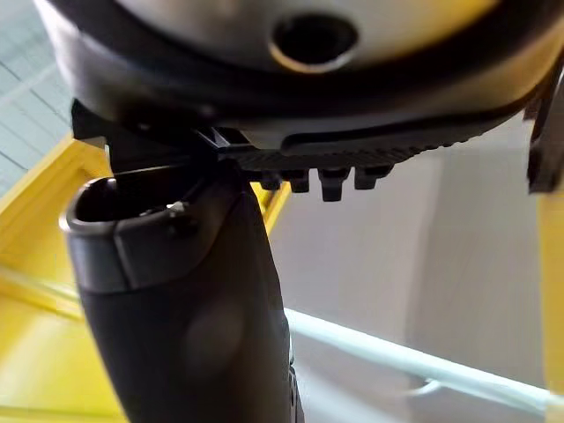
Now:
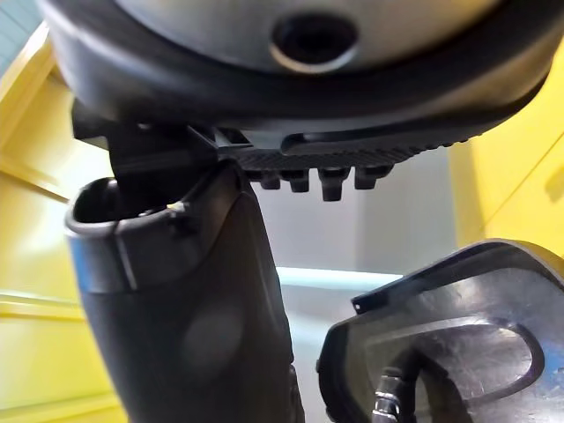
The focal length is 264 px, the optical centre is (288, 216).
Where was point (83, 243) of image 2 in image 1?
on the gripper
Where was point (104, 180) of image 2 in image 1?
on the gripper
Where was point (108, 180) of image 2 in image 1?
on the gripper
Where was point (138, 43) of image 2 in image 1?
on the gripper
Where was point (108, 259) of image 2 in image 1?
on the gripper
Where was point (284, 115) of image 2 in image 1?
on the gripper
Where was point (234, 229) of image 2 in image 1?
on the gripper
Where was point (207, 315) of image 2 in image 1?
on the gripper
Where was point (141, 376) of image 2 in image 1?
on the gripper
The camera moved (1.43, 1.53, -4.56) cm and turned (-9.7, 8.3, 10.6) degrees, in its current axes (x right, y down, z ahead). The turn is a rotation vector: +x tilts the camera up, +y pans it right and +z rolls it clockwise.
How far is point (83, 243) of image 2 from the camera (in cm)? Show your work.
Match in image 1: it moves with the camera, so can't triangulate
Estimated depth ≈ 5.0 cm
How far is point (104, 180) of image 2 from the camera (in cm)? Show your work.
Match in image 1: it moves with the camera, so can't triangulate
Estimated depth ≈ 6.4 cm
